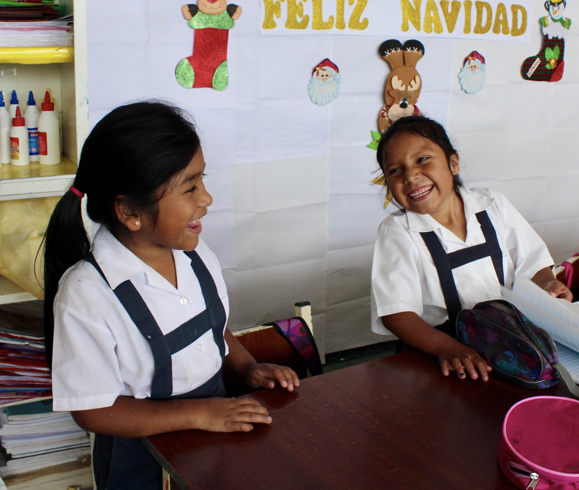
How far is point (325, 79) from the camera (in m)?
2.342
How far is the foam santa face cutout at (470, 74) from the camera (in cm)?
265.6
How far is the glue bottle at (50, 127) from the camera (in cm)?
172.1
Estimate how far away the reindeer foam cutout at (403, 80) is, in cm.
248.4
